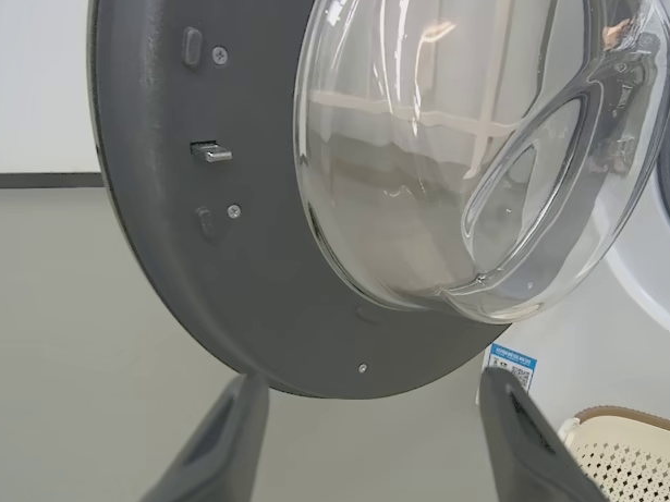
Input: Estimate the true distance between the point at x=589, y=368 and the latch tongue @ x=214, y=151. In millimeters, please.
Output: 538 millimeters.
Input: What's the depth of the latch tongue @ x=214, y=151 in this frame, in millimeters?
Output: 263 millimeters.
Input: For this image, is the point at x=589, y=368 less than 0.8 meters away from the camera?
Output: Yes.
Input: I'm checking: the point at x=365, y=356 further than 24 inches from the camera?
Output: No.
